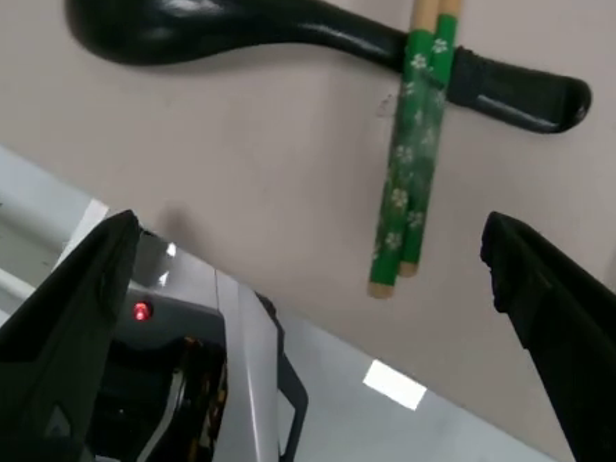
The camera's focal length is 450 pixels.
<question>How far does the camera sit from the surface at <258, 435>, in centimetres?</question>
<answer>around 70.3cm</answer>
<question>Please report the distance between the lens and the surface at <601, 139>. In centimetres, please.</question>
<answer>around 17.2cm</answer>
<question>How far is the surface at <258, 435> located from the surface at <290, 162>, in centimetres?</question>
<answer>around 65.0cm</answer>
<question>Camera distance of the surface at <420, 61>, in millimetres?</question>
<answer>around 137mm</answer>
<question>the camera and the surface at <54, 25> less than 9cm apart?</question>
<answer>no</answer>
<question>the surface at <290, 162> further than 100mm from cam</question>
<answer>yes</answer>
